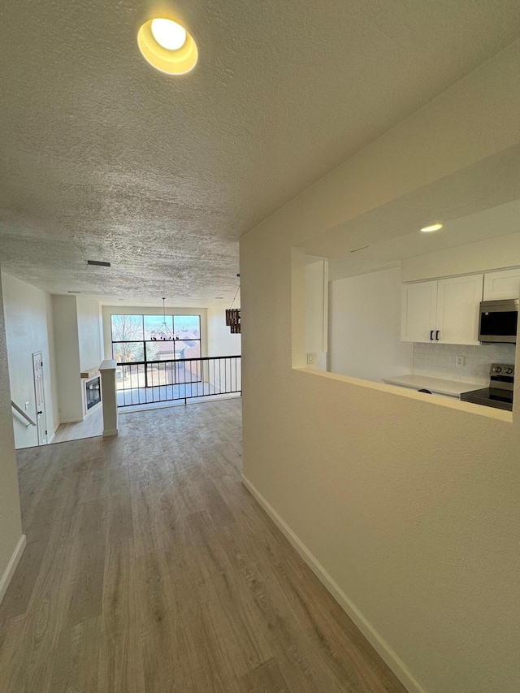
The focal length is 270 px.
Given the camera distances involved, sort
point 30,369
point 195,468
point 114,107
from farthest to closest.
1. point 30,369
2. point 195,468
3. point 114,107

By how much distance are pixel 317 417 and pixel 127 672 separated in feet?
5.07

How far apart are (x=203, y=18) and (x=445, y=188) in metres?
1.00

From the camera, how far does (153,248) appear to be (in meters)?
2.90

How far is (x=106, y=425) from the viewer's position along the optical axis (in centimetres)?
421

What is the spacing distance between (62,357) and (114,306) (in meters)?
3.57

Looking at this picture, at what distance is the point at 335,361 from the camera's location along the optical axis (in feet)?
15.8

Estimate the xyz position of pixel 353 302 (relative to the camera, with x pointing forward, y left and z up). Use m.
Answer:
(4.45, -1.54, 0.72)

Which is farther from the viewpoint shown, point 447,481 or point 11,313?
point 11,313

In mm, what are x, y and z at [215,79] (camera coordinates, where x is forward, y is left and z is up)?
(925, 151, 914)

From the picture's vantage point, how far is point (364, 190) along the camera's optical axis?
4.36 feet

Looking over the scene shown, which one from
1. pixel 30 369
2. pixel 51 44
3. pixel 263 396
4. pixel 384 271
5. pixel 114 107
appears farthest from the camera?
pixel 30 369

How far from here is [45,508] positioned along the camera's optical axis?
247cm

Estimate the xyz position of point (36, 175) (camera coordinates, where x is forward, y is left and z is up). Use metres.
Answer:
(1.53, 1.26, 0.96)

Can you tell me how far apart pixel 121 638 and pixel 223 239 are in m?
2.87

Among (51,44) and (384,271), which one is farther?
(384,271)

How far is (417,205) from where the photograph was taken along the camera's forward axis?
1.27 meters

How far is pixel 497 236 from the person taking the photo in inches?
103

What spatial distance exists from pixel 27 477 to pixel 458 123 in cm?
446

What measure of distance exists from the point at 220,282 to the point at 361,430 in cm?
426

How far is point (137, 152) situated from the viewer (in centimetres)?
133

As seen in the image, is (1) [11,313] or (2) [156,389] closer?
(1) [11,313]

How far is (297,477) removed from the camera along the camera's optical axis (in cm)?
198
